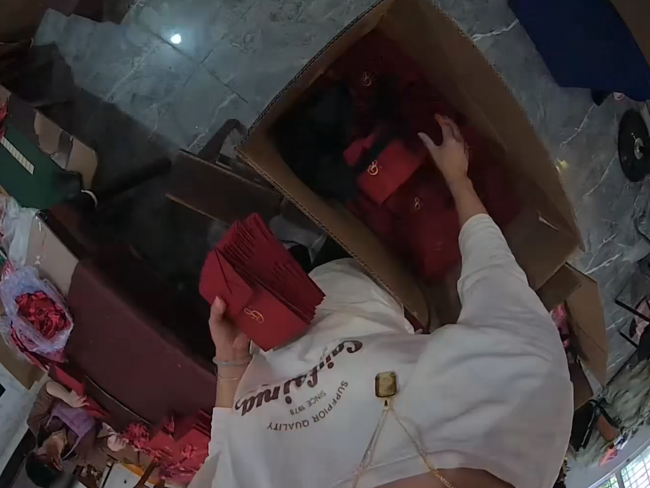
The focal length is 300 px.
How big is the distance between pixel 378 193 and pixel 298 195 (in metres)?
0.177

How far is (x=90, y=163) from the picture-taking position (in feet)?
2.357

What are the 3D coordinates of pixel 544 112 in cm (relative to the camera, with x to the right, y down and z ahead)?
(110.7, -65.9, 107.7)

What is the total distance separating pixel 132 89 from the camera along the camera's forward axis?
103.8 cm

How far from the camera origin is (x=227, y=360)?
1.393 feet

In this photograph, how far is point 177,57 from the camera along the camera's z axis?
3.291 feet

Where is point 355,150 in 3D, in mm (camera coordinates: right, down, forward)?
(67, -198, 613)

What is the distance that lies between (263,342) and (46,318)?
2.523ft

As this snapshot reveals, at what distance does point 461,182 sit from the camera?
522 mm

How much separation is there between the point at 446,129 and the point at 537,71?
1.075 meters

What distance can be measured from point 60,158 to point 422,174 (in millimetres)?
1141

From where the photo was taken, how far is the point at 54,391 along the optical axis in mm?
847

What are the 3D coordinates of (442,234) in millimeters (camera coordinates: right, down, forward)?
(300, -28, 725)

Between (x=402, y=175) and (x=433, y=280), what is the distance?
0.934 feet

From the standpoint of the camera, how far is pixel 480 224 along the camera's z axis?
0.462 metres

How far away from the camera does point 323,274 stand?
516 mm

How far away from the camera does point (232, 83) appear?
107.1cm

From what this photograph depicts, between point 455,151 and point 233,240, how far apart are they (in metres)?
0.445
